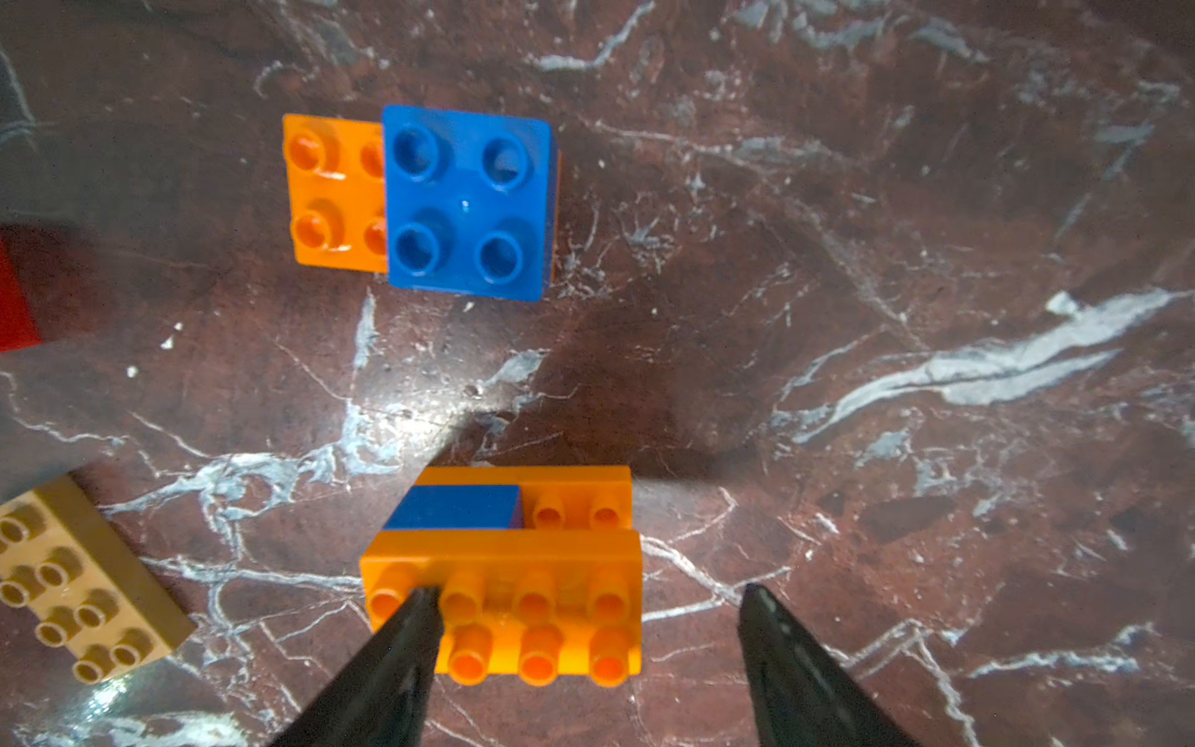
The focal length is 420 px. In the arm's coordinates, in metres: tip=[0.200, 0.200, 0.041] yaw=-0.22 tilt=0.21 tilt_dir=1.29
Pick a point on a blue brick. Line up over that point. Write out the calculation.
Blue brick: pixel (470, 167)
Where the gripper would land: (590, 606)
Offset right in the image ≈ -0.024 m
Offset up in the image ≈ 0.087 m
Image right, in the arm's axes = (cos(yaw), sin(yaw)) = (cos(-0.22), sin(-0.22)) = (0.976, -0.218)
Image up, in the arm's axes = (-sin(yaw), cos(yaw)) = (0.218, 0.976)
Move = offset right × image right + offset up × image up = -0.024 × (0.976, -0.218) + 0.087 × (0.218, 0.976) = (-0.004, 0.090) m
Target = tip + move = (0.200, 0.200) + (-0.004, 0.090) = (0.196, 0.290) m
Distance to move = √((-0.004)² + 0.090²) = 0.090 m
Lined up before the move (within 0.02 m)? 0.090 ≥ 0.02, so no
